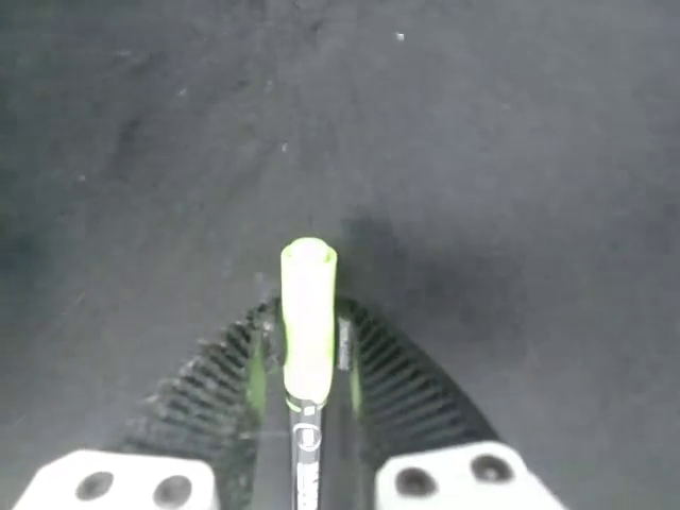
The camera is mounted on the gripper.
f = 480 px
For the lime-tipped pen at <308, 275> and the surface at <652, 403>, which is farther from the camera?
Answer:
The surface at <652, 403>.
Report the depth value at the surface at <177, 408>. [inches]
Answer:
~3.6 inches.
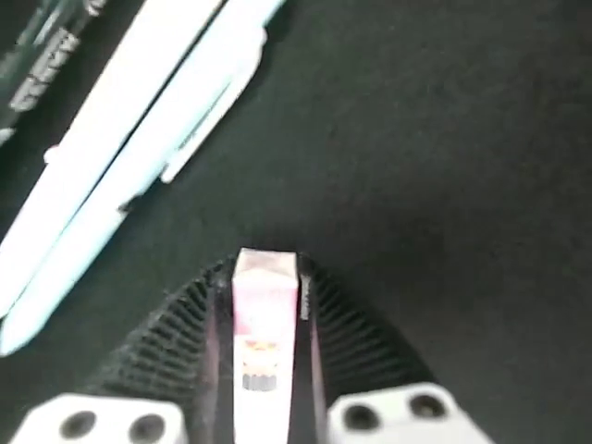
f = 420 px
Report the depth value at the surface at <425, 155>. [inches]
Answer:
~4.7 inches.
